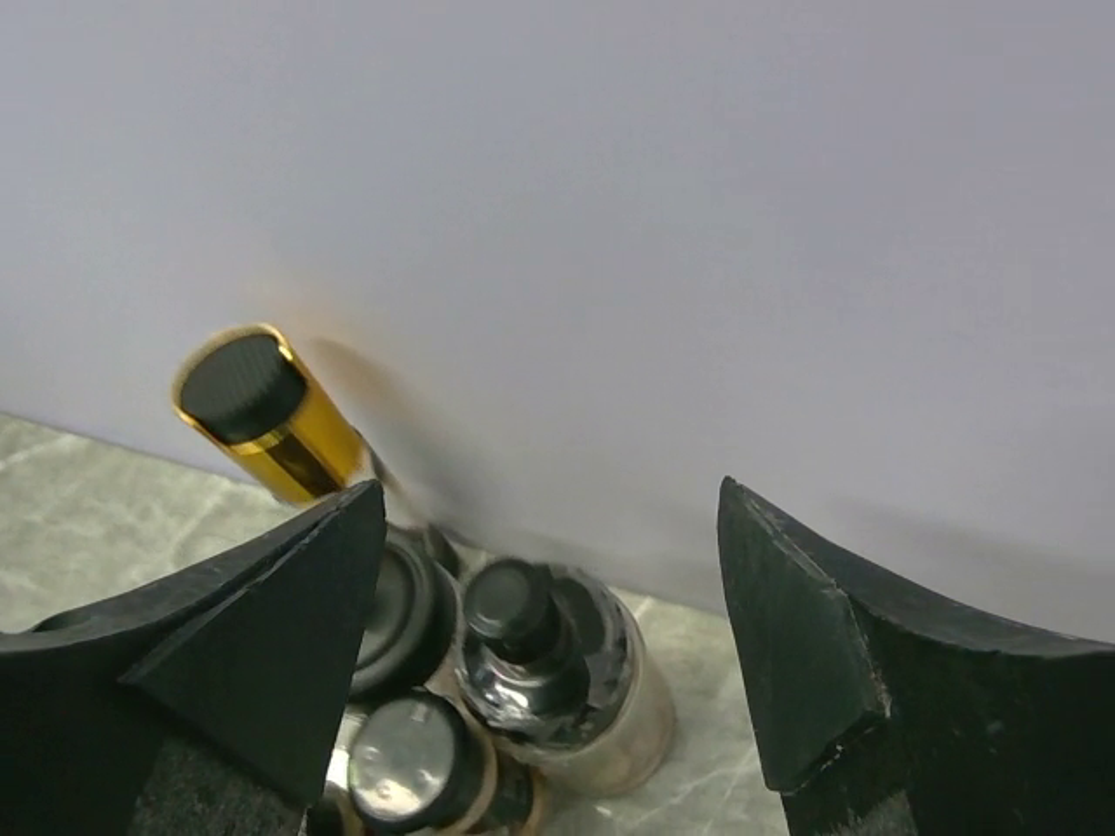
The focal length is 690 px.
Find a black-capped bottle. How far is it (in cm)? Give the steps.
Pixel: (560, 674)
Edge pixels: (496, 734), (631, 616)
Size in pixels = sqrt((631 - 496)**2 + (734 - 616)**2) = 179 px
Actual size ~ 5.6 cm
Distance from the camera = focal length * actual size / size in pixels = 690 * 5.6 / 179 = 21.6 cm
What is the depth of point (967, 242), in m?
0.126
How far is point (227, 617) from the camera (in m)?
0.083
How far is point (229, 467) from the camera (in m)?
0.426
